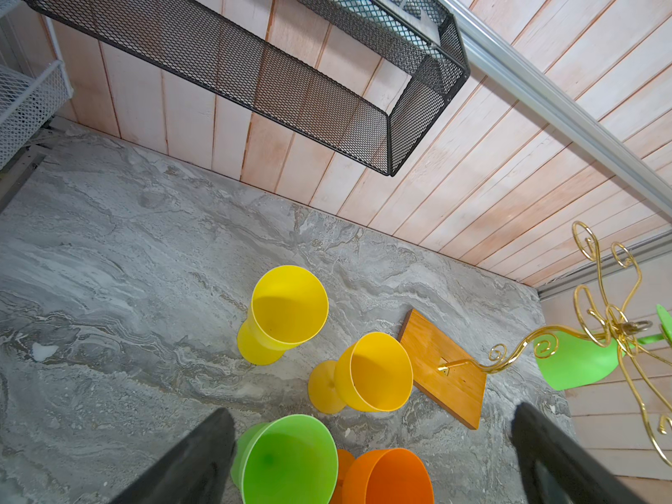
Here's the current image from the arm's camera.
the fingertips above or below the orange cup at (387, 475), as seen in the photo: Above.
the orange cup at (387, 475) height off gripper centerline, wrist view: 28.5 centimeters down.
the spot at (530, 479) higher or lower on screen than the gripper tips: Lower.
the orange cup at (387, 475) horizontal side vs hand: Right.
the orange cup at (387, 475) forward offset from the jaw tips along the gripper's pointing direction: 13.6 centimeters.
